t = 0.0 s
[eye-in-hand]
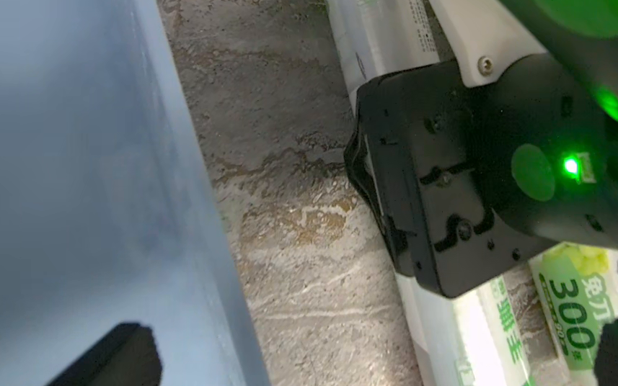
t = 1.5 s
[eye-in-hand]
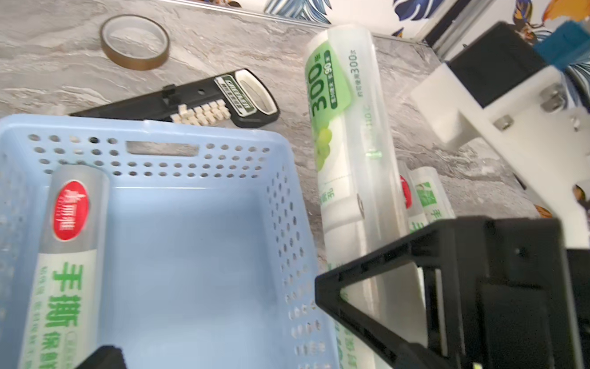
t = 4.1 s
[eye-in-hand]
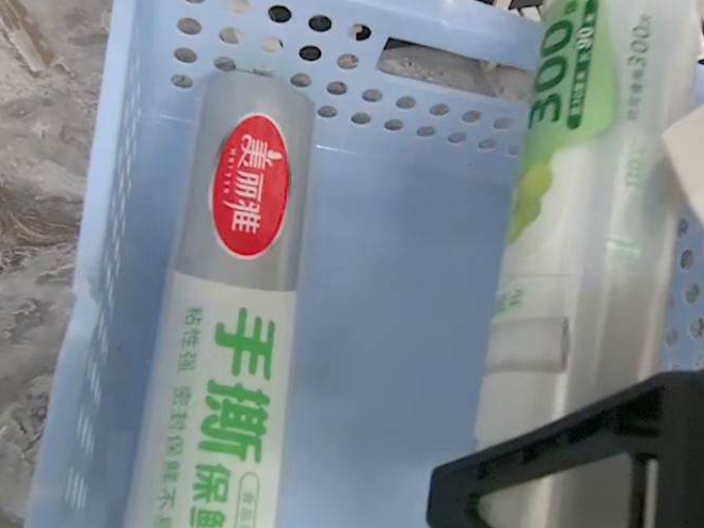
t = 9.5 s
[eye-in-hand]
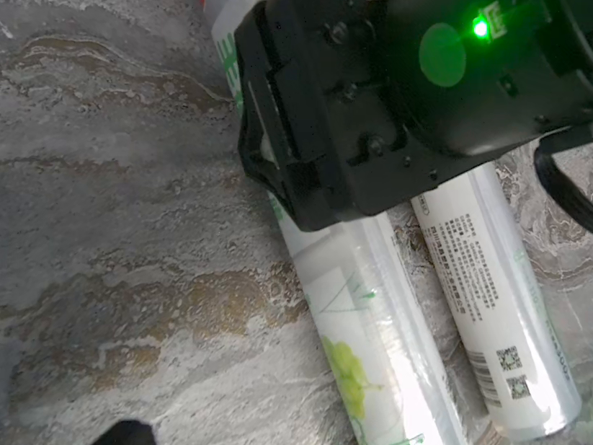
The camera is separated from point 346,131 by 0.136 metres.
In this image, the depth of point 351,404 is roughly 0.215 metres.
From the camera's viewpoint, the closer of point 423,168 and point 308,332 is point 423,168.
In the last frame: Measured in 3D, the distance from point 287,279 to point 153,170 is 0.076 metres.
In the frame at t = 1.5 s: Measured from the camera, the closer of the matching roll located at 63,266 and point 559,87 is point 559,87.
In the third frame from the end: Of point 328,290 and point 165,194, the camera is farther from point 165,194.
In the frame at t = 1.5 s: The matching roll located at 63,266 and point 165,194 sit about 0.120 metres from each other.
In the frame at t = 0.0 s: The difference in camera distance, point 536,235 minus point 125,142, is -0.074 metres.
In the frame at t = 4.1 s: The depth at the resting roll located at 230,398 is 0.225 metres.
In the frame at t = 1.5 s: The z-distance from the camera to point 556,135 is 0.138 metres.
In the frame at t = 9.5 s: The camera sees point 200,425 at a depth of 0.216 metres.
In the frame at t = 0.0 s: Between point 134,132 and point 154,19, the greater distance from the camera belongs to point 134,132.
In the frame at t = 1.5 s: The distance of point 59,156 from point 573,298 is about 0.335 metres.
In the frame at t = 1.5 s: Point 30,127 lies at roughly 0.218 metres from the camera.
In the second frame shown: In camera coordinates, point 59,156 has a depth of 0.243 metres.
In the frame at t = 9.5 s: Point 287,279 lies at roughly 0.239 metres from the camera.
